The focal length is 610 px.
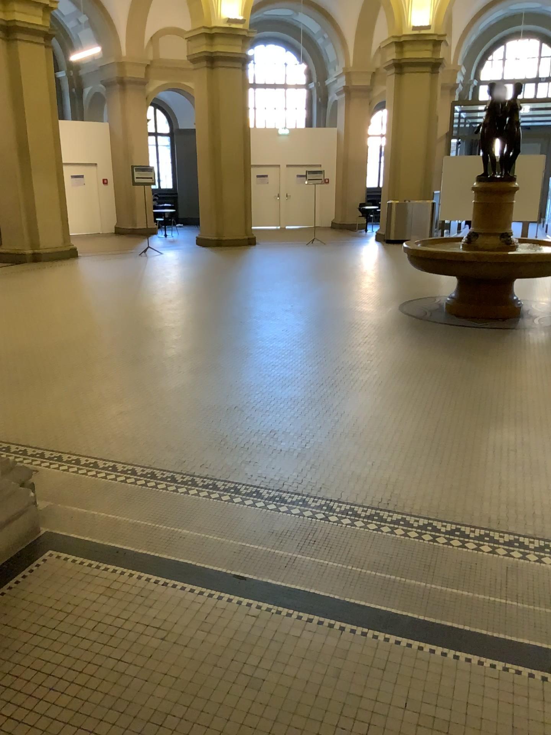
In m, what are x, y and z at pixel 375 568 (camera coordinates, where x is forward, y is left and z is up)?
(2.50, -0.42, -0.86)

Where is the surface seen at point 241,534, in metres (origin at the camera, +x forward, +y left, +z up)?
(2.77, 0.15, -0.79)

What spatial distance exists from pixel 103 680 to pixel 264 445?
1.86m

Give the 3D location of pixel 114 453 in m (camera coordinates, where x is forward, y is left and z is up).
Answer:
(3.57, 0.93, -0.55)

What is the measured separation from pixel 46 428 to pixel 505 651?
2986mm

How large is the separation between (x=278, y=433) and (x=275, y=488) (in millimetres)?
687

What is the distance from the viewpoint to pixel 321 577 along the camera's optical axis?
8.02ft

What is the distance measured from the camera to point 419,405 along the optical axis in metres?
4.30

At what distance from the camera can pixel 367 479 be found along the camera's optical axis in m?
3.27

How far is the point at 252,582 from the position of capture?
2.41 m

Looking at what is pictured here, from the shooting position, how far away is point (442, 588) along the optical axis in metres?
2.38

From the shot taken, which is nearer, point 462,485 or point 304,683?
point 304,683

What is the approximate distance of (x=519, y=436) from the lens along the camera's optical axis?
376 cm

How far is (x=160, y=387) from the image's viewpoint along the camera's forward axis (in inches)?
182

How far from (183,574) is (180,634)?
1.11 feet

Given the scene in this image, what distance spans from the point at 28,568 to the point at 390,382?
9.92ft

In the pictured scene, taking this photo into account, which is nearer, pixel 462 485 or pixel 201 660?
pixel 201 660

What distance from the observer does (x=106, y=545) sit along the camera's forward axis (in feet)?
8.75

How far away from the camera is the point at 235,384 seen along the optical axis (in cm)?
468

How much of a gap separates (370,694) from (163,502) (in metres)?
1.47
